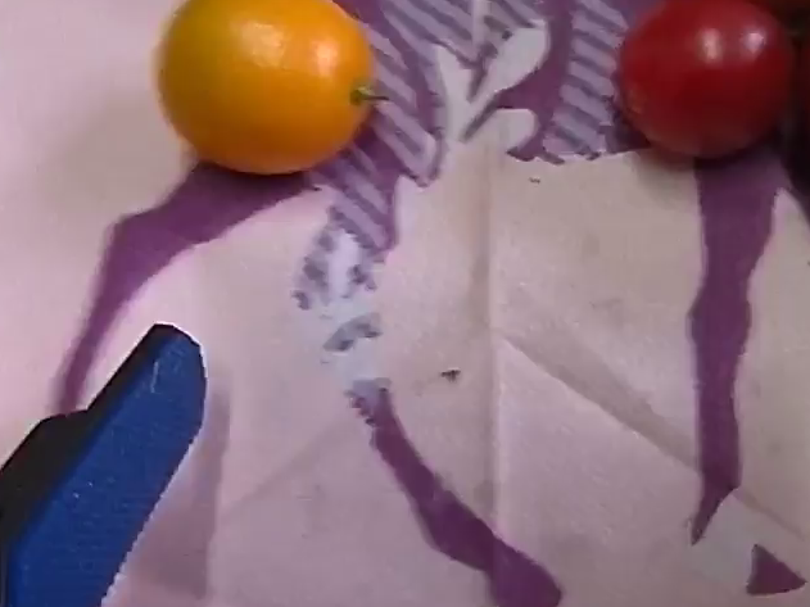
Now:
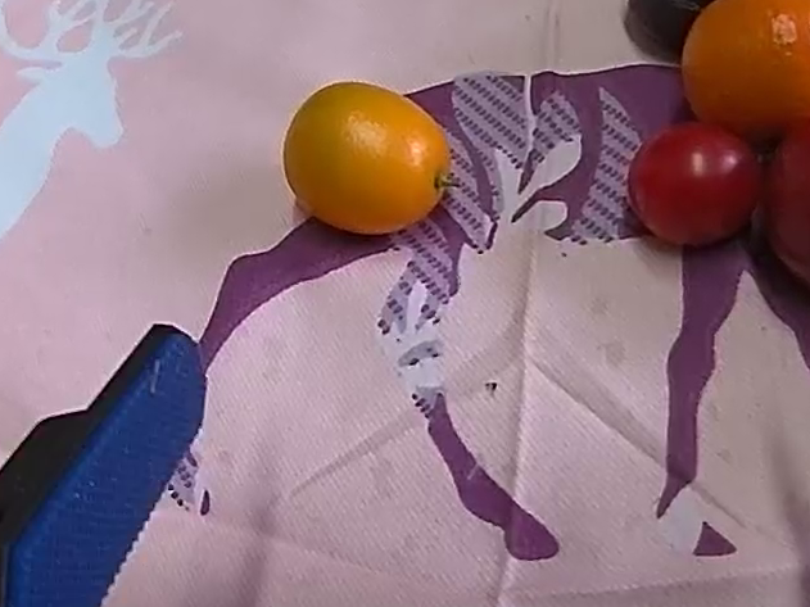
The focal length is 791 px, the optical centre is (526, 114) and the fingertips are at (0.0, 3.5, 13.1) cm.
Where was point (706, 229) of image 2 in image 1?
[725, 134]
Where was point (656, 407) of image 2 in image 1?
[678, 386]
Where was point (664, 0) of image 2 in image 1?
out of view
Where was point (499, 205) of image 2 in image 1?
[444, 120]
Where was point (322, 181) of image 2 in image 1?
[206, 107]
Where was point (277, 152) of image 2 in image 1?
[151, 74]
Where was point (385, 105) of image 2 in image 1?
[285, 1]
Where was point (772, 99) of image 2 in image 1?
out of view
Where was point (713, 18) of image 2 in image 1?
out of view
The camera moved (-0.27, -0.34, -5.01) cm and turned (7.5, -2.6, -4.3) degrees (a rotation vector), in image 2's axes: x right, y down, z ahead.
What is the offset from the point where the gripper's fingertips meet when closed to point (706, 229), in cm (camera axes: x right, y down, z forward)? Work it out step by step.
Same point in image 1: (725, 134)
Lens distortion: small
With the camera's turn undone = (725, 134) rotated by (-7.5, 2.6, 4.3) degrees = (761, 256)
Shift in x = 761 - 706 = 55 px
Pixels from centre = 761 - 526 = 235 px
Depth = (focal length * move right - pixels from centre * move ahead) / shift = (791 * (-0.27) - 235 * (-5.01)) / 55 = (-213.57 - (-1177.35)) / 55 = 963.78 / 55 = 17.5 cm
Right of the camera = (x - centre x) * depth / focal length = (706 - 526) * 17.5 / 791 = 4.0 cm
Down from the camera = (y - centre y) * depth / focal length = (229 - 114) * 17.5 / 791 = 2.5 cm
From the fingertips = (right, down, depth) - fingertips = (4.0, 2.5, 17.5) - (0.0, 3.5, 13.1) = (4.0, -1.0, 4.4) cm
Would the fingertips close on that exact spot? no
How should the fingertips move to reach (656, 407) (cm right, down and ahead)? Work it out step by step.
Same point in image 1: (678, 386)
Lens distortion: large, but it has little effect on this depth
With the camera's turn undone = (678, 386) rotated by (-7.5, 2.6, 4.3) degrees = (699, 524)
Shift in y = 524 - 407 = 117 px
Pixels from centre = 524 - 114 = 410 px
Depth = (focal length * move down - pixels from centre * move ahead) / shift = (791 * (-0.34) - 410 * (-5.01)) / 117 = (-268.94 - (-2054.1)) / 117 = 1785.16 / 117 = 15.3 cm
Right of the camera ≈ 2.7 cm
Down from the camera ≈ 6.0 cm
From the fingertips = (right, down, depth) - fingertips = (2.7, 6.0, 15.3) - (0.0, 3.5, 13.1) = (2.7, 2.5, 2.2) cm
Would the fingertips close on that exact spot? no
